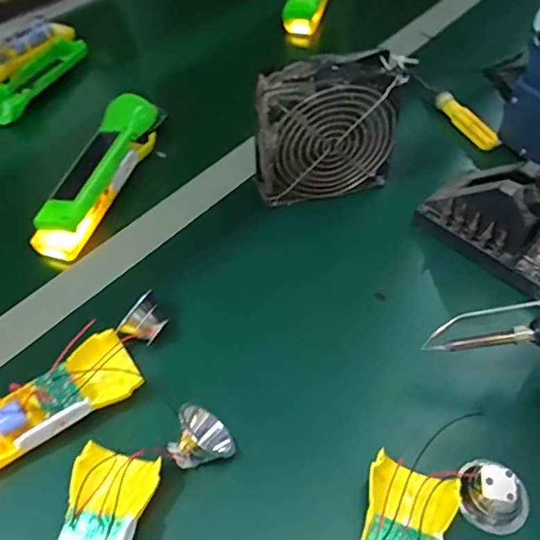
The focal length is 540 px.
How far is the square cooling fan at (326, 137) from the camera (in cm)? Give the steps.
Edge pixels: (257, 78), (409, 78)
Physical size ≈ 13.4 cm
Size in the image = 409 − 257 = 152 px
Distance from the camera = focal length × physical size / size in the image = 540 × 13.4 / 152 = 47.6 cm
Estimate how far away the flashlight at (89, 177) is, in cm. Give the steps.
Edge pixels: (146, 99), (43, 256)
Physical size ≈ 17.8 cm
Size in the image = √((146 − 43)² + (256 − 99)²) = 188 px
Distance from the camera = focal length × physical size / size in the image = 540 × 17.8 / 188 = 51.1 cm
